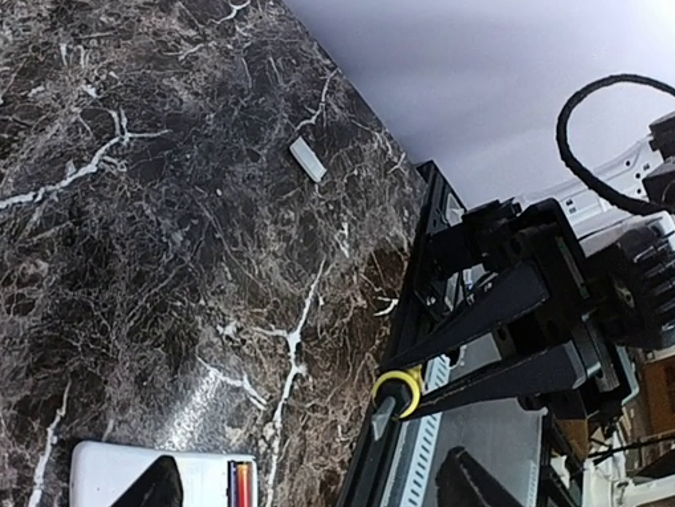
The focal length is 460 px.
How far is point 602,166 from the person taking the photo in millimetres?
470

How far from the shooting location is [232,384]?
32.3cm

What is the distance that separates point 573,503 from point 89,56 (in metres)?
1.114

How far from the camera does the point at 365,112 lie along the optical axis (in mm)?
646

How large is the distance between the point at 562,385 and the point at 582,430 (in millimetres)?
2219

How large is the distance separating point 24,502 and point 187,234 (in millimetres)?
225

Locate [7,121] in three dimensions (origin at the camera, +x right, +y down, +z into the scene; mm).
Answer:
(-222, -88, 241)

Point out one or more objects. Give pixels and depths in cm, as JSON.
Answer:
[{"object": "remote", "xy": [108, 479], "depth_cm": 21.1}]

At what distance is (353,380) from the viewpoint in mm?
428

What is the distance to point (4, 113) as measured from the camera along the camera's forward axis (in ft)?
0.789

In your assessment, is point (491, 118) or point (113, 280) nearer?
point (113, 280)

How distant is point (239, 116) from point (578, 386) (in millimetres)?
378

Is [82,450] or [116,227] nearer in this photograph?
[82,450]

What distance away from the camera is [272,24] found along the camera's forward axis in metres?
0.539

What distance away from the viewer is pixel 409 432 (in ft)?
1.522

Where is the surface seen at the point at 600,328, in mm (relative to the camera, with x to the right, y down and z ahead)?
(116, 34, 177)

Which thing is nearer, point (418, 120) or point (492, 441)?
point (492, 441)

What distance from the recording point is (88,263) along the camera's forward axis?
265 millimetres
